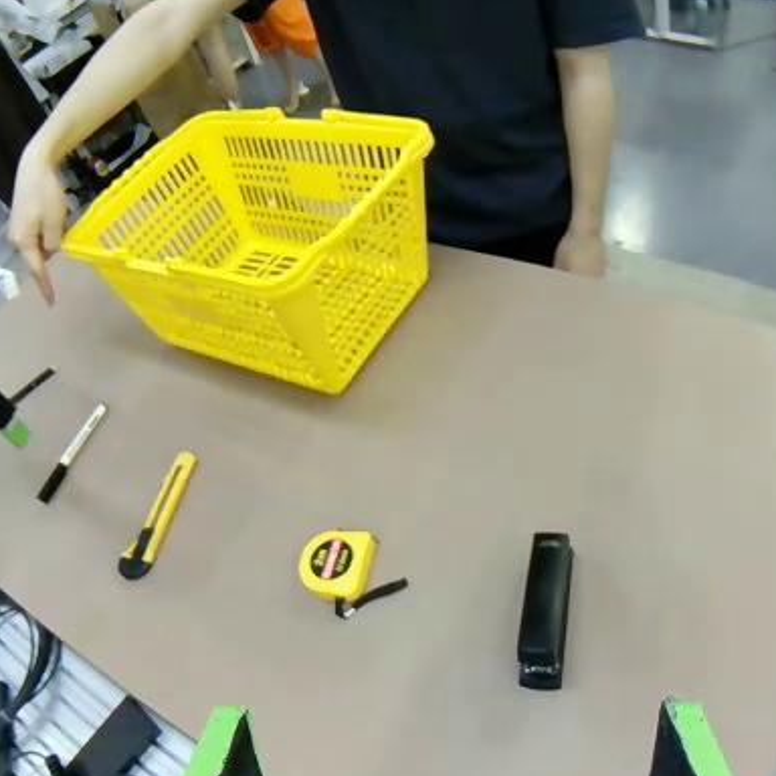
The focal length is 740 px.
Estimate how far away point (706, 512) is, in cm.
59.2
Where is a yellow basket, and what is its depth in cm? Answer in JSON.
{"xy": [261, 237], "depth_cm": 89.1}
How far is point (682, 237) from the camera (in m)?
2.10
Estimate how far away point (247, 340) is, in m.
0.69
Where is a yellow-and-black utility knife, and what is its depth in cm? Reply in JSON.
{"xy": [136, 560], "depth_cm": 66.2}
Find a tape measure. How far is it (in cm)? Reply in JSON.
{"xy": [338, 558], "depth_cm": 61.5}
